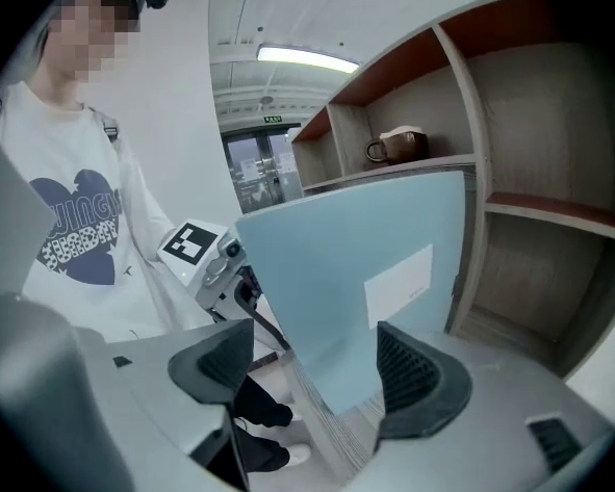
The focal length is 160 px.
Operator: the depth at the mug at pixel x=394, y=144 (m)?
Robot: 0.25 meters
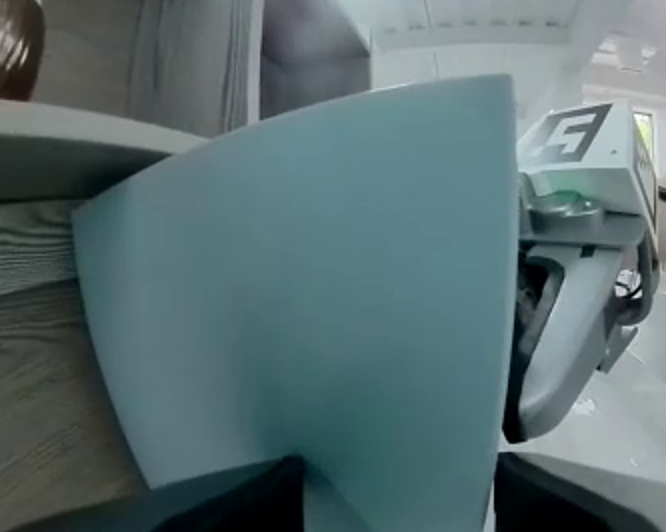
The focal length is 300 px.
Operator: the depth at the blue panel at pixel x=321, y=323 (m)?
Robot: 0.08 meters
